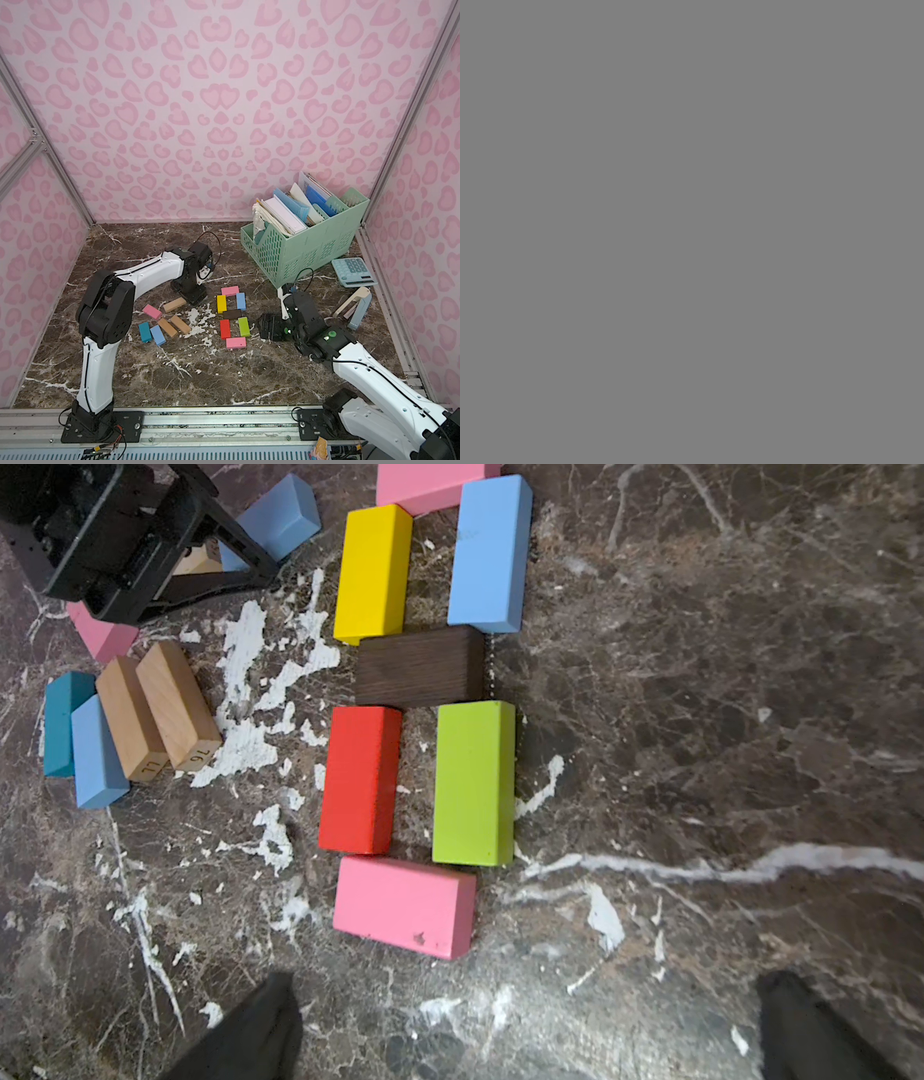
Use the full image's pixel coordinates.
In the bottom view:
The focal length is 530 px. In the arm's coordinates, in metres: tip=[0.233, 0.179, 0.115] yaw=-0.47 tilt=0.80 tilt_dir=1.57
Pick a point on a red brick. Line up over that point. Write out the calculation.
Red brick: pixel (361, 778)
Spot straight below the gripper: (652, 924)
Offset right in the image ≈ -0.122 m
Offset up in the image ≈ 0.050 m
Image right, in the arm's axes = (cos(yaw), sin(yaw)) = (cos(-0.47), sin(-0.47)) = (0.892, -0.453)
Image up, in the arm's axes = (-sin(yaw), cos(yaw)) = (0.453, 0.892)
Move = offset right * image right + offset up * image up = -0.122 * (0.892, -0.453) + 0.050 * (0.453, 0.892) = (-0.086, 0.100) m
New position = tip + move = (0.233, 0.179) + (-0.086, 0.100) = (0.147, 0.279) m
Length of the move = sqrt((-0.086)^2 + 0.100^2) = 0.132 m
Already lined up (within 0.02 m)? 0.132 >= 0.02, so no
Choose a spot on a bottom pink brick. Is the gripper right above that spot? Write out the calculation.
Bottom pink brick: pixel (404, 904)
Spot straight below the gripper: (652, 924)
Offset right in the image ≈ -0.097 m
Offset up in the image ≈ 0.003 m
Image right, in the arm's axes = (cos(yaw), sin(yaw)) = (cos(-0.47), sin(-0.47)) = (0.892, -0.453)
Image up, in the arm's axes = (-sin(yaw), cos(yaw)) = (0.453, 0.892)
Move = offset right * image right + offset up * image up = -0.097 * (0.892, -0.453) + 0.003 * (0.453, 0.892) = (-0.085, 0.047) m
New position = tip + move = (0.233, 0.179) + (-0.085, 0.047) = (0.148, 0.226) m
Length of the move = sqrt((-0.085)^2 + 0.047^2) = 0.097 m
Lined up (within 0.02 m)? 0.097 >= 0.02, so no
